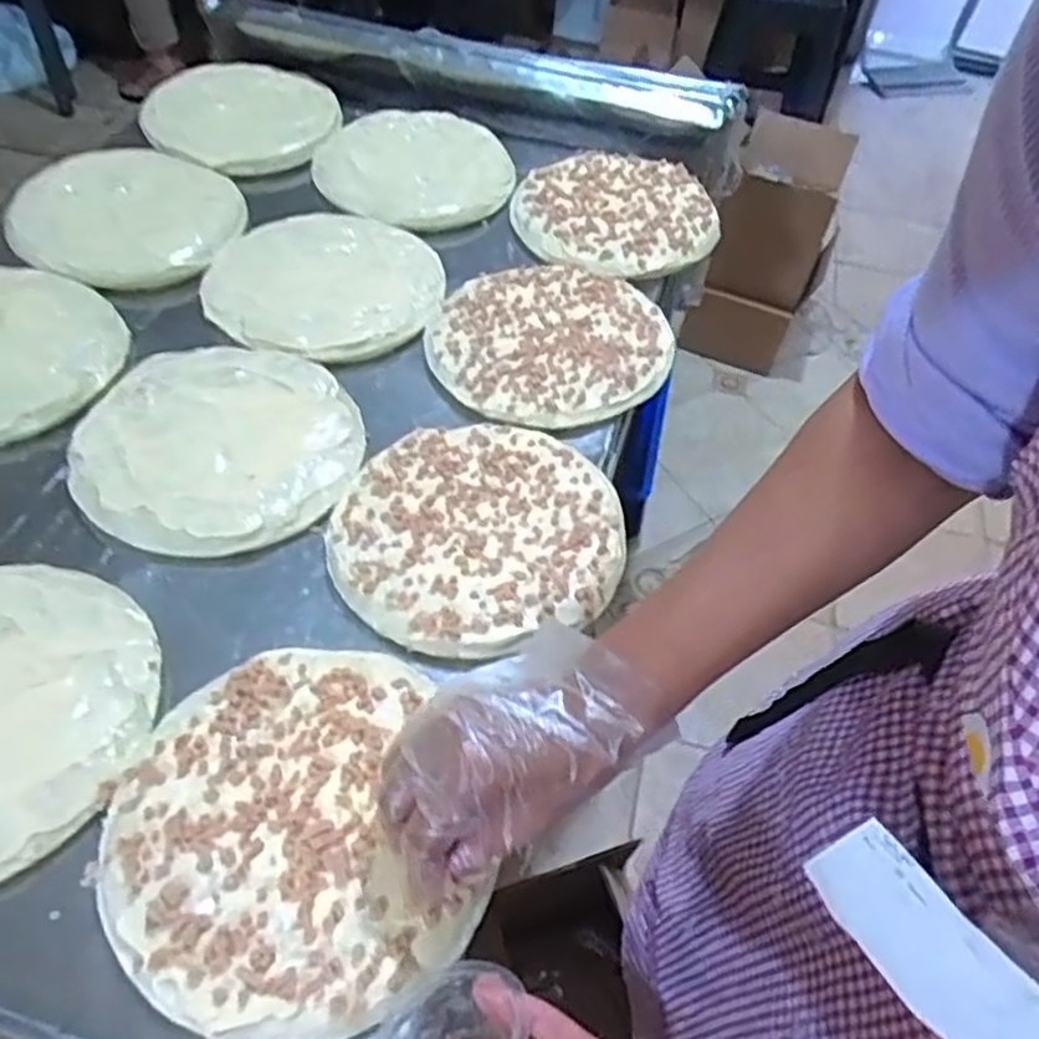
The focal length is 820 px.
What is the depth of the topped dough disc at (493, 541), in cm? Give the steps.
Opposite edges: (324, 541), (626, 541)
Physical size ≈ 20.6 cm
Size in the image = 626 - 324 = 302 px
Distance from the camera = focal length × physical size / size in the image = 820 × 20.6 / 302 = 55.9 cm
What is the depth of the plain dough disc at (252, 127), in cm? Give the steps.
Opposite edges: (137, 120), (342, 120)
Physical size ≈ 21.8 cm
Size in the image = 342 - 137 = 205 px
Distance from the camera = focal length × physical size / size in the image = 820 × 21.8 / 205 = 87.2 cm
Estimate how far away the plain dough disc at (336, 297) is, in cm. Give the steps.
Opposite edges: (211, 262), (437, 311)
Physical size ≈ 20.6 cm
Size in the image = √((437 - 211)² + (311 - 262)²) = 231 px
Distance from the camera = focal length × physical size / size in the image = 820 × 20.6 / 231 = 73.1 cm
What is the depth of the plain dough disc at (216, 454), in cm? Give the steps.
Opposite edges: (67, 448), (366, 448)
Physical size ≈ 21.8 cm
Size in the image = 366 - 67 = 299 px
Distance from the camera = focal length × physical size / size in the image = 820 × 21.8 / 299 = 59.8 cm
